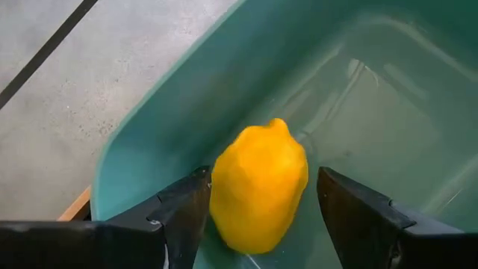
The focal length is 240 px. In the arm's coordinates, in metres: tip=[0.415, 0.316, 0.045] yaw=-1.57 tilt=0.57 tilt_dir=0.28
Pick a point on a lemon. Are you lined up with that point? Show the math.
Lemon: at (260, 186)
Where the gripper would land: (263, 179)
Gap right in the image: about 0.000 m
Gap up in the image: about -0.004 m
Image right, in the arm's axes = (cos(yaw), sin(yaw)) = (cos(-1.57), sin(-1.57)) = (0.001, -1.000)
Image up, in the arm's axes = (-sin(yaw), cos(yaw)) = (1.000, 0.001)
Move = gap right * image right + gap up * image up = 0.000 * (0.001, -1.000) + (-0.004) * (1.000, 0.001) = (-0.004, 0.000) m
New position = tip + move = (0.415, 0.316) + (-0.004, 0.000) = (0.411, 0.316) m
Distance to move = sqrt((-0.004)^2 + 0.000^2) = 0.004 m
Lined up (within 0.02 m)? 0.004 < 0.02, so yes
